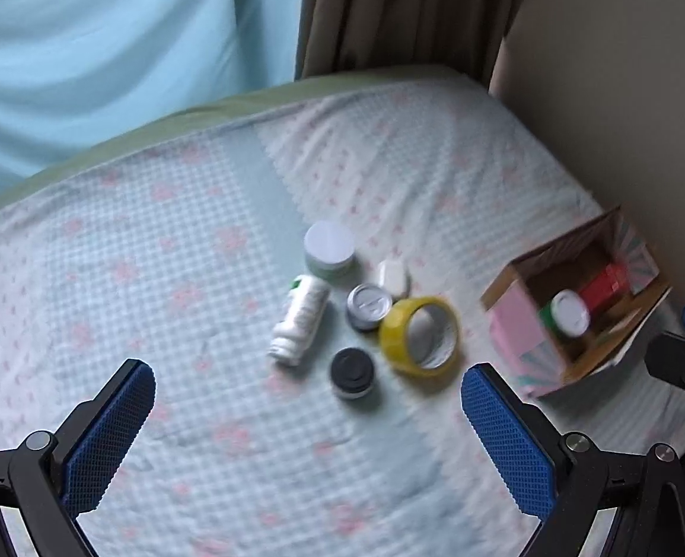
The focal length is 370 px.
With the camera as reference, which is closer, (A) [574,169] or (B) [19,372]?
(B) [19,372]

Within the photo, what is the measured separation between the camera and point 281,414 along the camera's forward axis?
0.404 metres

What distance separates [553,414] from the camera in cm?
41.7

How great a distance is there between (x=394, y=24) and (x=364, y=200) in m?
0.538

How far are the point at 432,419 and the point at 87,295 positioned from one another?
19.86 inches

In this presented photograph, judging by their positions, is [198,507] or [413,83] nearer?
[198,507]

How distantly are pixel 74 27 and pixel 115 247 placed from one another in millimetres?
574

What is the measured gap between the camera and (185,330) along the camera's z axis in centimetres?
43.9

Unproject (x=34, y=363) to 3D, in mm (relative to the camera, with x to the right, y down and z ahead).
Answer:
(-439, 131, 376)

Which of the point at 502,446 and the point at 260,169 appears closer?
the point at 502,446

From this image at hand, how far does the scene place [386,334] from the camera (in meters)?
0.421

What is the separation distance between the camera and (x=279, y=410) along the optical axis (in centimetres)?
40.6

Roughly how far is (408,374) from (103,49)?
3.035ft

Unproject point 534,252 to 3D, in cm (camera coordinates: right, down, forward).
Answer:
(25.2, -3.0, 42.9)

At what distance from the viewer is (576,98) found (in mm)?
706

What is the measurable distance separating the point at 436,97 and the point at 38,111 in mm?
977

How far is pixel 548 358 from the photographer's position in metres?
0.382

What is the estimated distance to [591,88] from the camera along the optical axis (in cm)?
64.8

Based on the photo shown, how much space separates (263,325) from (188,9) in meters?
0.759

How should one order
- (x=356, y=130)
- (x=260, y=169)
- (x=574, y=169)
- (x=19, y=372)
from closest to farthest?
(x=19, y=372), (x=260, y=169), (x=356, y=130), (x=574, y=169)

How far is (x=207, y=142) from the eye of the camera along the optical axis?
0.596 meters

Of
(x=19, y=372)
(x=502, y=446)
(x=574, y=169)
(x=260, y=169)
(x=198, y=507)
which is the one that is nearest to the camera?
(x=502, y=446)

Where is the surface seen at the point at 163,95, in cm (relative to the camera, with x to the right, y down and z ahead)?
(-46.0, -47.9, 78.5)
